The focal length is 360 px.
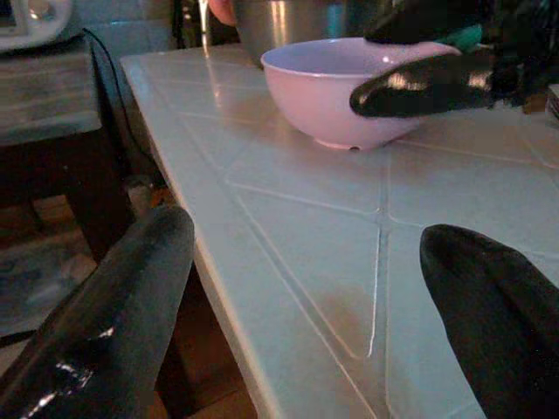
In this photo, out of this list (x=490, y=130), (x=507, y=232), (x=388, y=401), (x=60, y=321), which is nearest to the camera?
(x=60, y=321)

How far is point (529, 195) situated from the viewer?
0.681ft

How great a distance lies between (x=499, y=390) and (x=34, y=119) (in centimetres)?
40.5

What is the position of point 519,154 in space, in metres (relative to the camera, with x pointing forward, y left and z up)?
(0.252, -0.168, 0.040)

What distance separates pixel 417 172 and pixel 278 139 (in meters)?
0.11

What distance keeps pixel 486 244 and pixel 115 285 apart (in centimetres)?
7.7

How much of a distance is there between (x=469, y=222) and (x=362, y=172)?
7.3 cm

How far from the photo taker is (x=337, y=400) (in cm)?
11.2

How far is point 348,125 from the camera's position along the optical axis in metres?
0.23

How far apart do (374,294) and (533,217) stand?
11.0 cm

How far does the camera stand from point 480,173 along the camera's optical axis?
0.753ft

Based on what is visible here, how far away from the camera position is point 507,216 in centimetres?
19.0

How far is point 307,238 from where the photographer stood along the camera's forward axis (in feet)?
0.58

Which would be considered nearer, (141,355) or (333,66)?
(141,355)

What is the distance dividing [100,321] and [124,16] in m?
0.94

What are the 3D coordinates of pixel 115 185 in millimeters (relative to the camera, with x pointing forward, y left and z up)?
(392, 193, 27)

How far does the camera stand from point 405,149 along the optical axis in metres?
0.26

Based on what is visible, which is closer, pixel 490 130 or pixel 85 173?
pixel 490 130

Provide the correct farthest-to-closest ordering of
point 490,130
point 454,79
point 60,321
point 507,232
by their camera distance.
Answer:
point 490,130 > point 507,232 > point 454,79 > point 60,321

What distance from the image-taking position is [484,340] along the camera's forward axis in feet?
0.23

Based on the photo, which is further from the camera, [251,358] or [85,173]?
[85,173]

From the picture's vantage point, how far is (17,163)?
0.33m

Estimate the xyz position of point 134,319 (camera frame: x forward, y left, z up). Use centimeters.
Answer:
(6.3, 2.7, -2.0)
